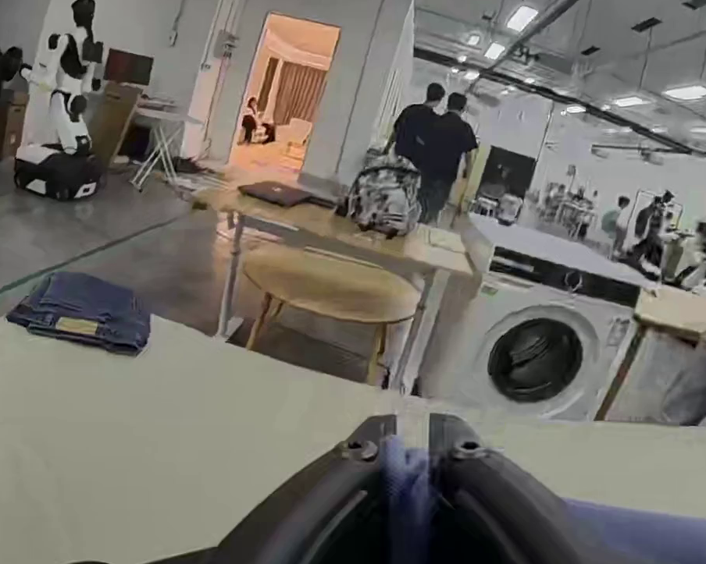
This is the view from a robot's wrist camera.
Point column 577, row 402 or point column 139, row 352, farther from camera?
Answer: Point column 577, row 402.
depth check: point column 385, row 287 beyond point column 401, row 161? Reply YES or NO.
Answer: YES.
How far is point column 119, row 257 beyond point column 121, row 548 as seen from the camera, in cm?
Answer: Approx. 206 centimeters.
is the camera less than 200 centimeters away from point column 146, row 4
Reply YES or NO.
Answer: NO.
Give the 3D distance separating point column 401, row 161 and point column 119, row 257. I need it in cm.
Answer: Approx. 187 centimeters.
